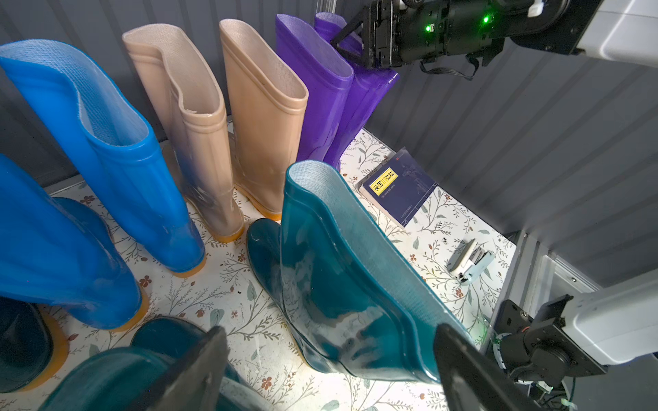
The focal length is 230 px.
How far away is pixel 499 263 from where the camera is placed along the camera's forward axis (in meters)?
0.513

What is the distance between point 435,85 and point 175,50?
526mm

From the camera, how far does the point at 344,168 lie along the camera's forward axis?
0.574 metres

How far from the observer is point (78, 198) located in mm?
407

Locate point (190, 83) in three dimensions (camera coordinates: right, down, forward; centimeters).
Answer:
(-13.8, -11.3, 23.0)

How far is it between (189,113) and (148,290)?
0.961 ft

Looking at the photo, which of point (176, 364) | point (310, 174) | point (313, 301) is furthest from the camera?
point (313, 301)

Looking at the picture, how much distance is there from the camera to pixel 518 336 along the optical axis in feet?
1.175

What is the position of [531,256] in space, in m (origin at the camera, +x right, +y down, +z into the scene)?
(0.479, 0.114, 0.543)

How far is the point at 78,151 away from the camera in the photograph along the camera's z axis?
0.237 m

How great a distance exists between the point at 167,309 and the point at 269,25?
607 millimetres

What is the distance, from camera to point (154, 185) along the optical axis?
19.9 centimetres

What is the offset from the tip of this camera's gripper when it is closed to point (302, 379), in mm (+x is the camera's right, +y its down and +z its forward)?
(-38, 183, 234)

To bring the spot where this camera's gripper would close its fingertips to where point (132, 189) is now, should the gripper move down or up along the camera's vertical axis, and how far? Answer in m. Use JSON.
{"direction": "up", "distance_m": 0.063}

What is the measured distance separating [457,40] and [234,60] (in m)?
0.259

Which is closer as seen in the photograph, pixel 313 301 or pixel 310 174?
pixel 310 174

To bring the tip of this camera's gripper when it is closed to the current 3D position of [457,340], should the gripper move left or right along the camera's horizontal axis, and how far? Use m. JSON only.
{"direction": "right", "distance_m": 0.045}

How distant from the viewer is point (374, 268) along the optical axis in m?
0.156

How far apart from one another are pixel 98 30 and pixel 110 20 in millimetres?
24

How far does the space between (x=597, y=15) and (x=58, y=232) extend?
468 mm

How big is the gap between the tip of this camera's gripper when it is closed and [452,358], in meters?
0.046

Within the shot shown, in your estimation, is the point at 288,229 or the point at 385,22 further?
the point at 385,22

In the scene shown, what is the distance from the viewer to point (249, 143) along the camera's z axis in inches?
13.22

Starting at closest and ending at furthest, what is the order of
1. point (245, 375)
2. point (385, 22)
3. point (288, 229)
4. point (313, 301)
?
point (288, 229), point (313, 301), point (385, 22), point (245, 375)

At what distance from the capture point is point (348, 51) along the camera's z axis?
1.041 feet

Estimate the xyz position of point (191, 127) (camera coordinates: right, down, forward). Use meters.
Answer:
(-0.123, -0.065, 0.206)
